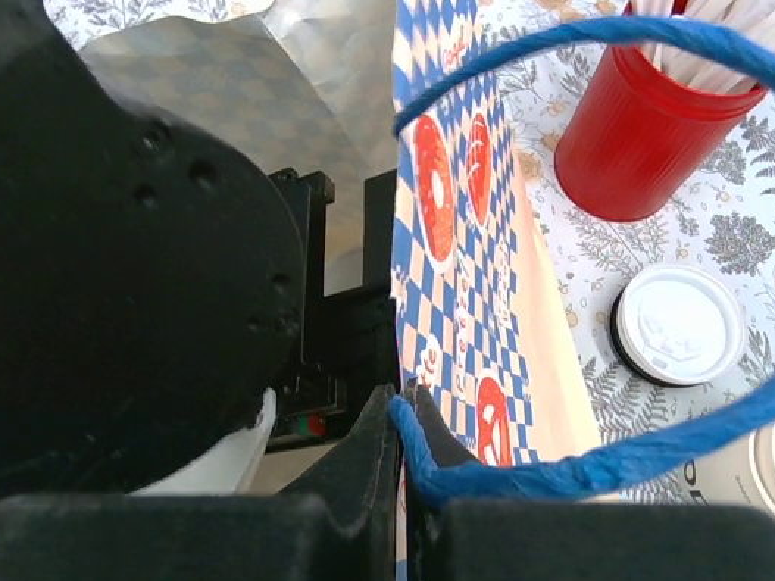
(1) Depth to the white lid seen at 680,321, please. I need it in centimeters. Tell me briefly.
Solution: The distance between the lens and the white lid seen at 680,321 is 42.7 centimeters.
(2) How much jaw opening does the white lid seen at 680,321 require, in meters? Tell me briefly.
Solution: The white lid seen at 680,321 is approximately 0.090 meters in width.
